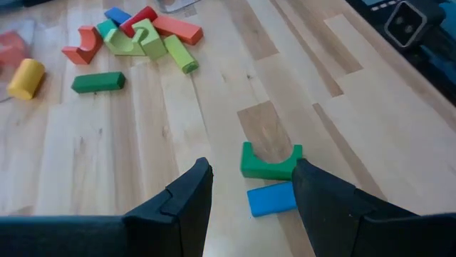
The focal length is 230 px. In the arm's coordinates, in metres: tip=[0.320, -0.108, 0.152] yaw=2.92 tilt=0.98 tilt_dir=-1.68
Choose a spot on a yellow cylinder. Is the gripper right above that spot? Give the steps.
Yellow cylinder: at (24, 83)
Going straight down, the gripper lands at: (263, 234)
Error right in the image: about -0.342 m
Error up in the image: about 0.212 m
Image right, in the arm's axes = (cos(yaw), sin(yaw)) = (cos(2.92), sin(2.92)) = (-0.976, 0.220)
Image up, in the arm's axes = (-sin(yaw), cos(yaw)) = (-0.220, -0.976)
Move = error right * image right + error up * image up = -0.342 * (-0.976, 0.220) + 0.212 * (-0.220, -0.976) = (0.287, -0.282) m
New position = tip + move = (0.320, -0.108) + (0.287, -0.282) = (0.607, -0.390) m
Length of the move = sqrt(0.287^2 + (-0.282)^2) = 0.402 m
Lined up (within 0.02 m)? 0.402 >= 0.02, so no
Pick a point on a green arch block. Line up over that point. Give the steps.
Green arch block: at (257, 168)
Going straight down, the gripper lands at: (263, 234)
Error right in the image: about -0.001 m
Error up in the image: about 0.053 m
Image right, in the arm's axes = (cos(yaw), sin(yaw)) = (cos(2.92), sin(2.92)) = (-0.976, 0.220)
Image up, in the arm's axes = (-sin(yaw), cos(yaw)) = (-0.220, -0.976)
Move = error right * image right + error up * image up = -0.001 * (-0.976, 0.220) + 0.053 * (-0.220, -0.976) = (-0.011, -0.052) m
New position = tip + move = (0.320, -0.108) + (-0.011, -0.052) = (0.309, -0.160) m
Length of the move = sqrt((-0.011)^2 + (-0.052)^2) = 0.053 m
Lined up before moving (within 0.02 m)? 0.053 >= 0.02, so no
